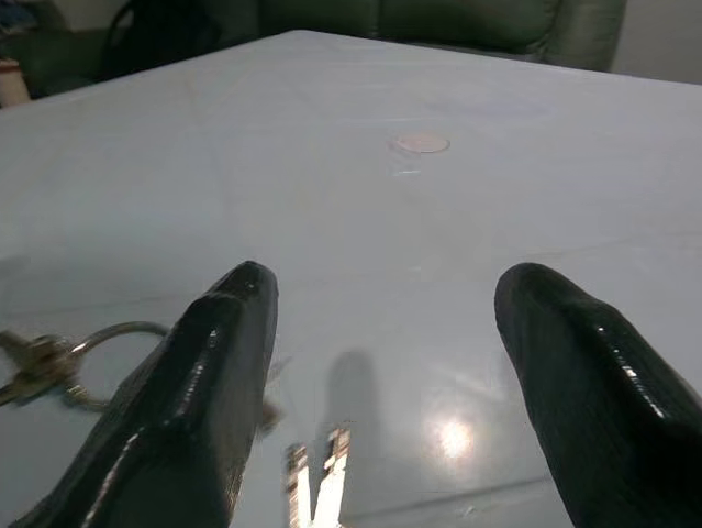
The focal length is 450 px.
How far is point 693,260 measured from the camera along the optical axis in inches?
9.32

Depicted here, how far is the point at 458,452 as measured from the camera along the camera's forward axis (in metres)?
0.147

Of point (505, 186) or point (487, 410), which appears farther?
point (505, 186)

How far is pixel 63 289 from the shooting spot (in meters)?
0.206

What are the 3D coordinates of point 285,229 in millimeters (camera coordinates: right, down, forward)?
(-38, -19, 253)

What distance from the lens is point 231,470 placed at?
2.69 inches

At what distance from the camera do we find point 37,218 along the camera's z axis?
0.834ft

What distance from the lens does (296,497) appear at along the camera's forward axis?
13.4 centimetres

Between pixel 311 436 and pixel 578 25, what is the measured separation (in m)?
1.338

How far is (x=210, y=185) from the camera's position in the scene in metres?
0.291

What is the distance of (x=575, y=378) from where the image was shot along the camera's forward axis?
70 millimetres

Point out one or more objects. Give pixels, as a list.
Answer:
- ring (110, 336)

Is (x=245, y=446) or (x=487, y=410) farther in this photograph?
(x=487, y=410)

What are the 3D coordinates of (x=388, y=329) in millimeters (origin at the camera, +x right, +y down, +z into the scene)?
(16, 28, 191)

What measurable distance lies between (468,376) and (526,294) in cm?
9.2

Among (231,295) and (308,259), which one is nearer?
(231,295)

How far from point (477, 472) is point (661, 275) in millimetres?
157

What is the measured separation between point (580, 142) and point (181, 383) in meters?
0.401
